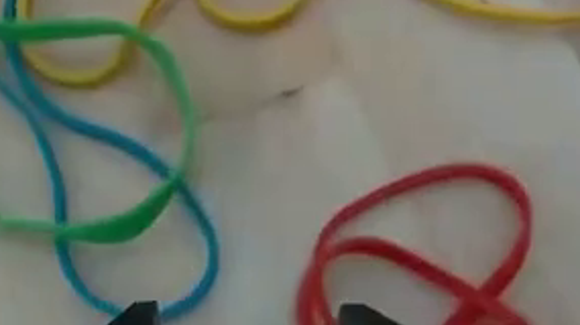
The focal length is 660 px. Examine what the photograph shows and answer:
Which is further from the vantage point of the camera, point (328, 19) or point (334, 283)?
point (328, 19)

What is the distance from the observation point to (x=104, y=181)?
0.422 feet

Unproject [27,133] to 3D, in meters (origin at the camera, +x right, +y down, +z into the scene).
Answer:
(-0.054, -0.006, 0.131)

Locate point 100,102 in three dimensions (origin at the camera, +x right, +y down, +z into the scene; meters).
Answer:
(-0.040, -0.013, 0.135)

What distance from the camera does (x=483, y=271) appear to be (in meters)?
0.130

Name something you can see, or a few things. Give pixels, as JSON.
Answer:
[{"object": "red band", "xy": [428, 285]}, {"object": "green band", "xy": [43, 131]}]

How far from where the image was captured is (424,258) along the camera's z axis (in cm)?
12.9

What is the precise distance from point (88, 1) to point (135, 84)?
23 millimetres

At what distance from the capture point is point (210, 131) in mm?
135

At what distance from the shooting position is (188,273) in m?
0.124

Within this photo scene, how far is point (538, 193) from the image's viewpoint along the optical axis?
5.37 inches

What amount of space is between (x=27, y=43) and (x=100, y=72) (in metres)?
0.018

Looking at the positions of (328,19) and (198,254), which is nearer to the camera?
(198,254)

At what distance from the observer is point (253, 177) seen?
13.2 centimetres

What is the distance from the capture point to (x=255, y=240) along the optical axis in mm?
127

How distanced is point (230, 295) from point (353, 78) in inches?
2.05

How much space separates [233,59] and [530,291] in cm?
7.4
